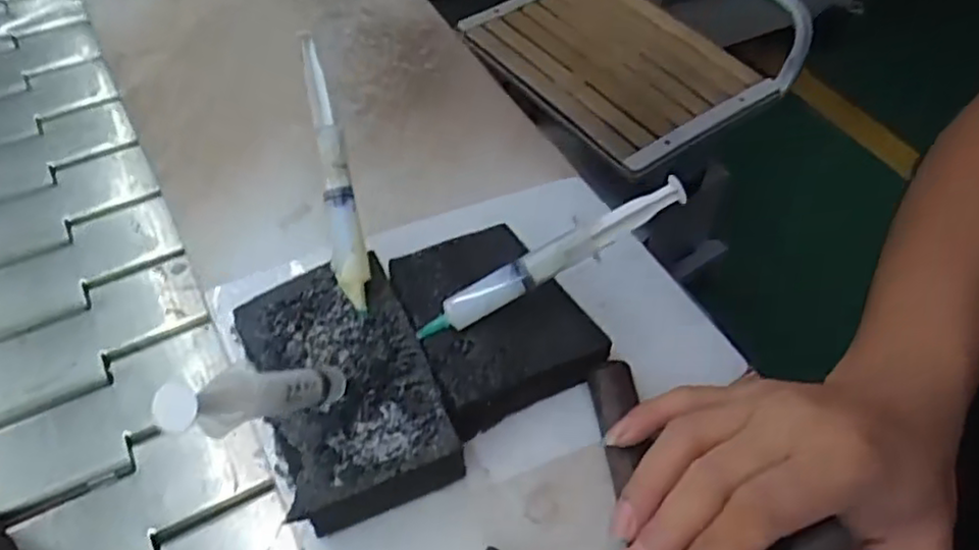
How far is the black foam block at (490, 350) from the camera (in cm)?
38.2
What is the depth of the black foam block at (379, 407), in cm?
35.4
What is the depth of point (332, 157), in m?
0.359
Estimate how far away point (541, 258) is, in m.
0.350
